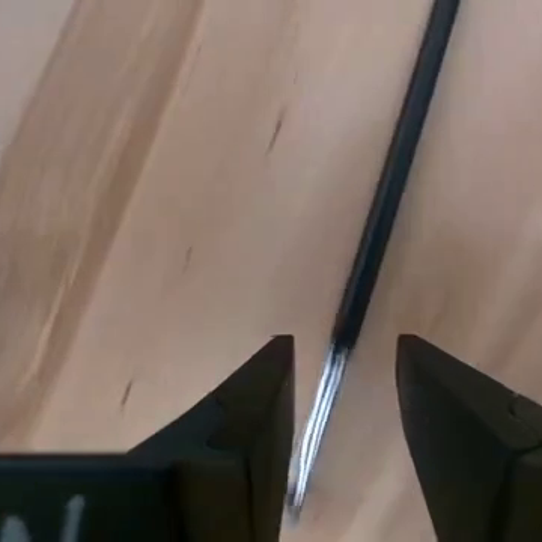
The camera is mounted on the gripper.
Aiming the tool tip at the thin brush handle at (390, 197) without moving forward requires 1.0 centimeters to the right and 3.4 centimeters up.
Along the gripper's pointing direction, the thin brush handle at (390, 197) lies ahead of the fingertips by 1.6 centimeters.
